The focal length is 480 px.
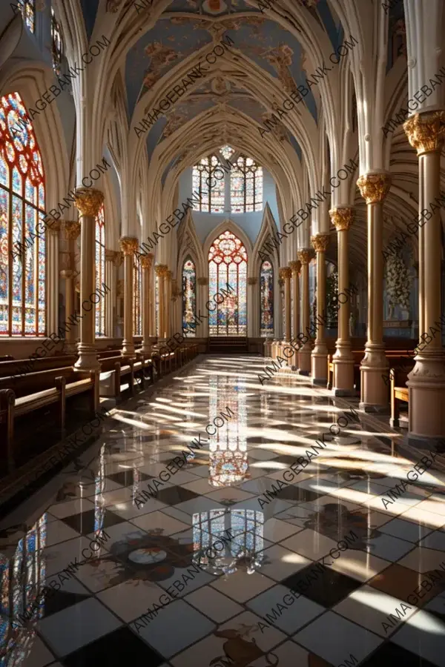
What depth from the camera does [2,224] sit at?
45.3 ft

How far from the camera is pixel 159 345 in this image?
70.4 feet

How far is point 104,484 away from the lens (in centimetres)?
495

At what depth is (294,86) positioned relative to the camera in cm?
1716

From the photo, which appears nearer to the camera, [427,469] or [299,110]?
[427,469]

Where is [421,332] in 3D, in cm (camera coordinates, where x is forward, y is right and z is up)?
(656, 273, 2)

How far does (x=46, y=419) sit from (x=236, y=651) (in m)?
6.71

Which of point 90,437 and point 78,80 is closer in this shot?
point 90,437

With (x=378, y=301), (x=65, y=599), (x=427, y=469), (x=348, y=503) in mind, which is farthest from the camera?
(x=378, y=301)

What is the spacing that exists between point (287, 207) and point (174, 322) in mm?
13160

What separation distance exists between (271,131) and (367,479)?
65.0ft

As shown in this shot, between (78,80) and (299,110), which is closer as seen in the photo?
(78,80)

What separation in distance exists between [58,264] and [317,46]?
10.6m

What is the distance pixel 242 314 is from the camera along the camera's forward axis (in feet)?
120

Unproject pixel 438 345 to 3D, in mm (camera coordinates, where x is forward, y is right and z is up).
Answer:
(6441, 2914, -165)

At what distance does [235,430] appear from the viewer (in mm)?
7660

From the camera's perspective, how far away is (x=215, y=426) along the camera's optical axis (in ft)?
26.2

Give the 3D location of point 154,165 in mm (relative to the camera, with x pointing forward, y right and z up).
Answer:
(22250, -3159, 7821)

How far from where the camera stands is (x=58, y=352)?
15.7 m

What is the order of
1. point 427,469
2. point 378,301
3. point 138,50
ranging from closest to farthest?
point 427,469
point 378,301
point 138,50

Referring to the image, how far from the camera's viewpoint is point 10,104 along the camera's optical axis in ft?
46.5

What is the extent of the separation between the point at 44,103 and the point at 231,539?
15209mm

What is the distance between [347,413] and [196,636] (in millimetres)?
7355
